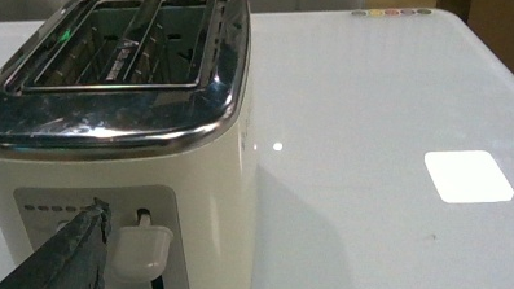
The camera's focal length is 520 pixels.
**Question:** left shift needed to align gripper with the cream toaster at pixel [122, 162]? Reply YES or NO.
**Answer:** YES

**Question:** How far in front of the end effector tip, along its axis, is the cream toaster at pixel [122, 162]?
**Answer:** Moving straight along its axis, the tool tip reaches the level of the cream toaster at pixel [122, 162] after 0.123 meters.

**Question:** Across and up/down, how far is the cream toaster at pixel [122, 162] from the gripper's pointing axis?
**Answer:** To center the cream toaster at pixel [122, 162] on the tool axis, the gripper moves 0.074 meters to the left and 0.085 meters down.

